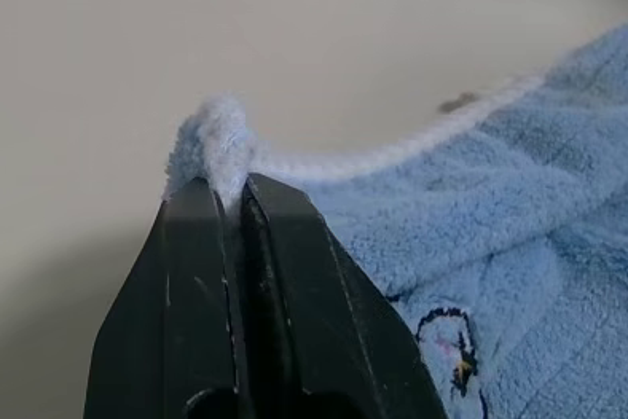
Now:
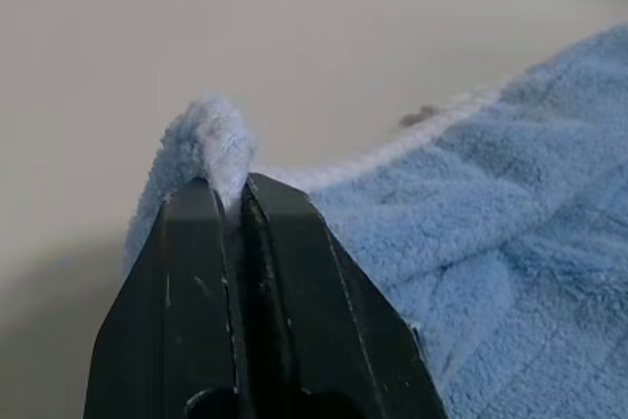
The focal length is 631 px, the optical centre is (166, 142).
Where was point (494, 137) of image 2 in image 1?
[543, 123]
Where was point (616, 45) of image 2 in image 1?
out of view
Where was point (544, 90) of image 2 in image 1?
[591, 75]
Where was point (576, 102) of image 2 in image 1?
[622, 87]
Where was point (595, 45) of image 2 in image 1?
out of view
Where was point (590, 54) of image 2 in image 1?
out of view
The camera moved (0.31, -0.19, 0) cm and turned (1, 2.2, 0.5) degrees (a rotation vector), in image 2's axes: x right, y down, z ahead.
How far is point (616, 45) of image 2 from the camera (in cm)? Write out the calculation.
Match in image 1: out of view, so can't triangulate
Estimated depth: about 20.0 cm
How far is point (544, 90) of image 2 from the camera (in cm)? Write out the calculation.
Match in image 1: (591, 75)
Lens distortion: too large to triangulate
Estimated depth: about 18.1 cm
